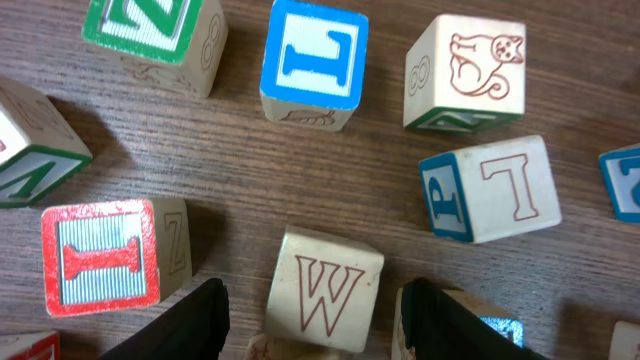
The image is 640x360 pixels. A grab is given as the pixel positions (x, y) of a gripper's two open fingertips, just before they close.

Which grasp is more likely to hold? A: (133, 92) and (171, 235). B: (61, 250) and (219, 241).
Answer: B

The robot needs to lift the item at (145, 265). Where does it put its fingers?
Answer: [[128, 166], [155, 322]]

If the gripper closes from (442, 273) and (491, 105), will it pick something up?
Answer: No

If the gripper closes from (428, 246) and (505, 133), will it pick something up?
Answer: No

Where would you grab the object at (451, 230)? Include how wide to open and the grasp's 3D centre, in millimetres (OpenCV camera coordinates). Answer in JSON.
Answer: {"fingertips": [[358, 178], [566, 220]], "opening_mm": 84, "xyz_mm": [54, 7, 122]}

